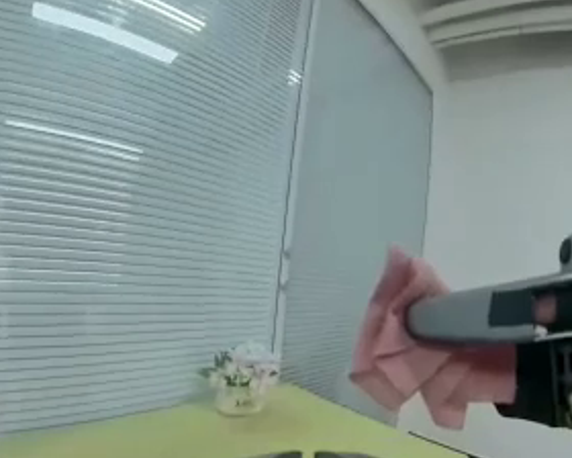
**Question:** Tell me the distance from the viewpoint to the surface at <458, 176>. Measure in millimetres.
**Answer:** Approximately 1719 millimetres

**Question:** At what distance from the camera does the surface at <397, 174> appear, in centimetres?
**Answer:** Approximately 145.6 centimetres

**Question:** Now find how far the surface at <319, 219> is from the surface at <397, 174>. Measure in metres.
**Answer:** Approximately 0.620 metres

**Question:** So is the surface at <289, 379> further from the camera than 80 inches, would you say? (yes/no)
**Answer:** No

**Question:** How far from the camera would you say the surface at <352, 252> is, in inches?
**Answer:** Approximately 46.9 inches

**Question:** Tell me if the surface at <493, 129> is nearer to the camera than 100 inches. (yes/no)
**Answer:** Yes

